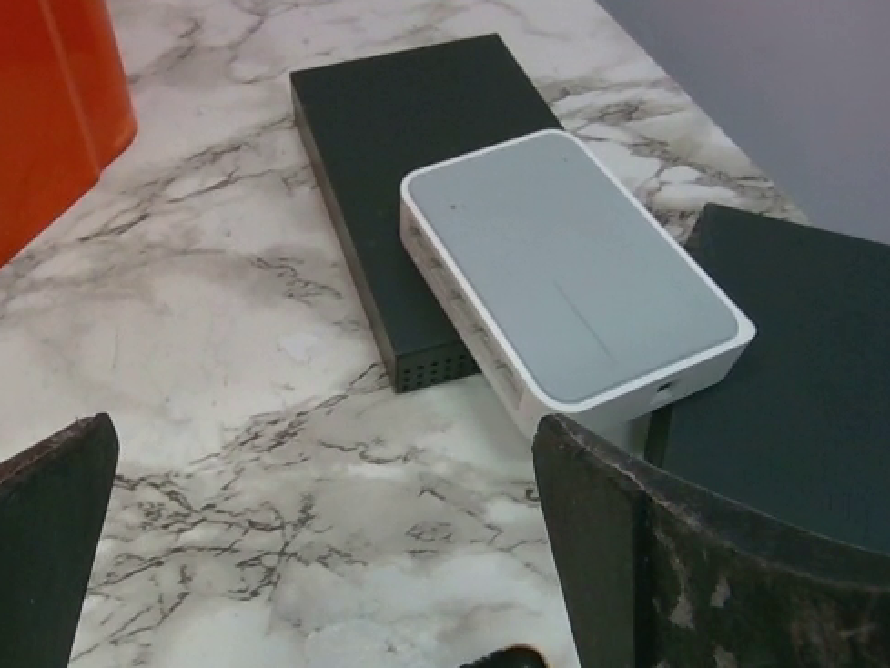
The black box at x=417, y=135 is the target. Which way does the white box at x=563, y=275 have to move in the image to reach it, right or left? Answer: left
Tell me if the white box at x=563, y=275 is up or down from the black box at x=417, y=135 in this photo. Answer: down
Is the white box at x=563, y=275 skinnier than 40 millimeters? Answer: No
